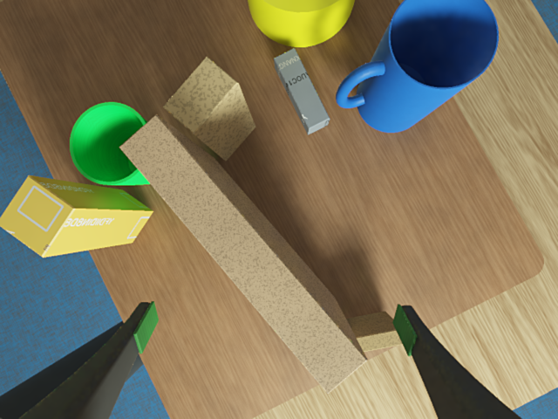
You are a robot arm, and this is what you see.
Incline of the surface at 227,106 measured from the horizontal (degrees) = 90
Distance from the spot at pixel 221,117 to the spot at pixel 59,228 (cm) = 13
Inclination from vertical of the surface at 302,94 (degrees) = 90
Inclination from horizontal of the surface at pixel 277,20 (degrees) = 90
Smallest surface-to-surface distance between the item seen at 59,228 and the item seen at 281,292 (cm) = 5
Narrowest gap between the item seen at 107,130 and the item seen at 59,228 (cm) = 1
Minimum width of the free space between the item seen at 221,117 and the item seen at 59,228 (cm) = 9
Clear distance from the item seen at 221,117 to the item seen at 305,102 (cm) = 4
